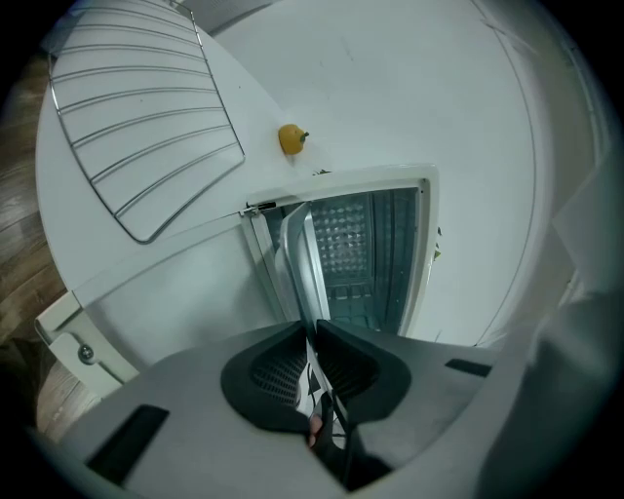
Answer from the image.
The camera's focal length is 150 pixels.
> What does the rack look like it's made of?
It looks like it's made of metal wire.
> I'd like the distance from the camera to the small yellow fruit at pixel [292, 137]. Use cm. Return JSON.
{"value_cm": 38.2}
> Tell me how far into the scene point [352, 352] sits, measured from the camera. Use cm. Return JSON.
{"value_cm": 6.8}
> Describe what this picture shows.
A gripper seen from above reaches toward a small open compartment with a glassy, textured interior, on a white surface that also holds a rack and a small rounded item with a green stem.
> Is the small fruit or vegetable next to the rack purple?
No, it's yellow-orange with a green stem.
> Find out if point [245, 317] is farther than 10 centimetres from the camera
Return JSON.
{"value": true}
